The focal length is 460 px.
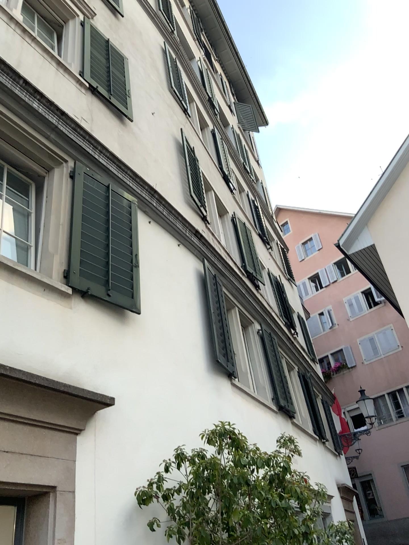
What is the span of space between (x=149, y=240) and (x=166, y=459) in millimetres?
2205

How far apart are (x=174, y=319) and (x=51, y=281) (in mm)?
1651

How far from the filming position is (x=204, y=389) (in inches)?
193

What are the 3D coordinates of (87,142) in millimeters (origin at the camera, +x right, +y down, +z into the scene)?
(-1135, -1237, 4395)

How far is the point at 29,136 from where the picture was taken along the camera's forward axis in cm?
391

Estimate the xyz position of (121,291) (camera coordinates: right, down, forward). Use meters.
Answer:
(-0.73, 0.18, 3.95)

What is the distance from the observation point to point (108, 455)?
323 centimetres

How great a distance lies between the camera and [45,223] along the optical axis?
3.82 m

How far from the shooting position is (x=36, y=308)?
317 centimetres

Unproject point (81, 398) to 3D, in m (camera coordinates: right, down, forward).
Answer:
(-0.83, 0.85, 3.06)

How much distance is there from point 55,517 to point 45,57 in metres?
4.11

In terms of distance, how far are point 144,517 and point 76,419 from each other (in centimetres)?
90

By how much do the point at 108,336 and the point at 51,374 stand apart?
74cm

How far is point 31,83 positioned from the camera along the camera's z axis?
163 inches

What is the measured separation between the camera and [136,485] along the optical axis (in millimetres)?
3330

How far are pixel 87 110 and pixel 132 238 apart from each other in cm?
153

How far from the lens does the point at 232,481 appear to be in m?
3.06

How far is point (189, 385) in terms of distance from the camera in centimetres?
463
